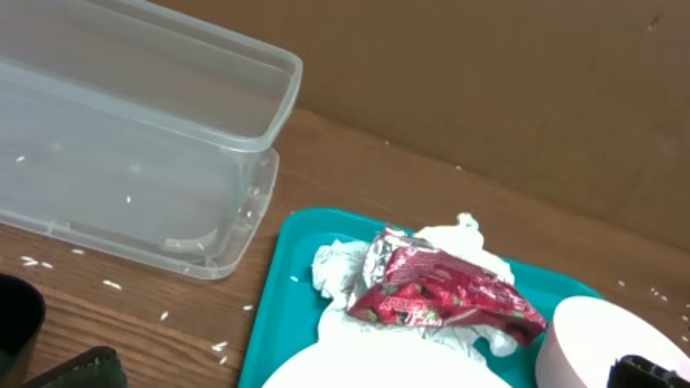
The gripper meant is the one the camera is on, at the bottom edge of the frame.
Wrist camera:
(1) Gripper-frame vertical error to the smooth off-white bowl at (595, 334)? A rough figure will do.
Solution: down by 16 cm
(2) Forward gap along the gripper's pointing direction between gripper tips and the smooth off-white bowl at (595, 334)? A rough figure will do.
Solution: 19 cm
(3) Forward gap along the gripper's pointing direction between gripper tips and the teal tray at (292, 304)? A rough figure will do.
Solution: 20 cm
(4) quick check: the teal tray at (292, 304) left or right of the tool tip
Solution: left
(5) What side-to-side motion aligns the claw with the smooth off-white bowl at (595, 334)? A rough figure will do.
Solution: right by 15 cm
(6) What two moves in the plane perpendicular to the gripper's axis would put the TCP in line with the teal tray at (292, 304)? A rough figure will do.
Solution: left by 5 cm and down by 14 cm
